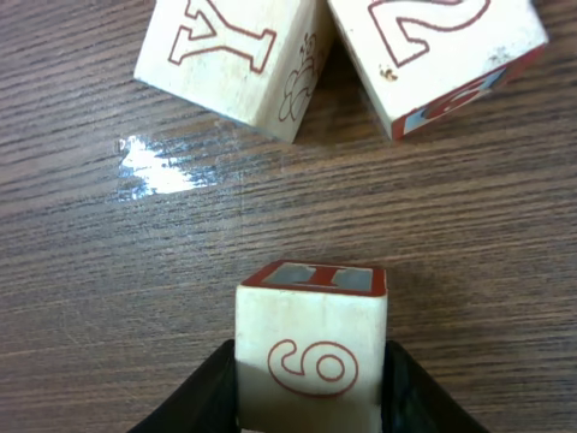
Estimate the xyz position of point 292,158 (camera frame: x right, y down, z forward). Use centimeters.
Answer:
(0.1, -1.6, 10.4)

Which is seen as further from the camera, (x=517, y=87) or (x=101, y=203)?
(x=101, y=203)

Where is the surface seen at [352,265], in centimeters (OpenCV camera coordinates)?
(1.7, 1.3, 10.2)

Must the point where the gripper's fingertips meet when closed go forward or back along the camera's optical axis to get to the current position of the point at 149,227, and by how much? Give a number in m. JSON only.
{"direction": "forward", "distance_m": 0.023}

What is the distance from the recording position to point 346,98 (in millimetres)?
99

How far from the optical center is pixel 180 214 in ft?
0.375

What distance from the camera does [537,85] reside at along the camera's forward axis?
87 millimetres

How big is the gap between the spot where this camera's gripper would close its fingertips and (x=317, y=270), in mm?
22

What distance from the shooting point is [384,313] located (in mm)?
76

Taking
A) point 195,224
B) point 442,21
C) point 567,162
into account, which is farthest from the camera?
point 195,224

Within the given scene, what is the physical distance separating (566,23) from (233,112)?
0.079m

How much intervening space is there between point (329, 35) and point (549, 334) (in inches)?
3.53

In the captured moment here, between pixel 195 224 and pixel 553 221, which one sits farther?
pixel 195 224

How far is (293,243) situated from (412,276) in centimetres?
3.2

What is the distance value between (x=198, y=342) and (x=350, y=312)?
58mm

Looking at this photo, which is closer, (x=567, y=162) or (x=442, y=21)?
(x=442, y=21)

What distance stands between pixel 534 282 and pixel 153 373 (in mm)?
110

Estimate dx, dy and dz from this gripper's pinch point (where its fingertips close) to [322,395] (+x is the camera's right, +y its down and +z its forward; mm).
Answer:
(1, 2, -16)

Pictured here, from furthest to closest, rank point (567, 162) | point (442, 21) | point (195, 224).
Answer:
point (195, 224) → point (567, 162) → point (442, 21)

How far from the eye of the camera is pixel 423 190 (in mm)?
96

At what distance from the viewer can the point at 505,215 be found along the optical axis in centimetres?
9.1

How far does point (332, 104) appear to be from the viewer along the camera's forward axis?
100 millimetres

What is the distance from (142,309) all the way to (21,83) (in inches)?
3.15

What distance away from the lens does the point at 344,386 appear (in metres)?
0.077

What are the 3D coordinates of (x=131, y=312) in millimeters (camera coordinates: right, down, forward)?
(-47, 29, 121)

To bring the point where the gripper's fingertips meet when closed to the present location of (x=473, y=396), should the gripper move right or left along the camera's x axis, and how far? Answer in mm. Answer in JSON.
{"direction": "right", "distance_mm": 41}

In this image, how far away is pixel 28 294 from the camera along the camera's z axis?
0.429 ft
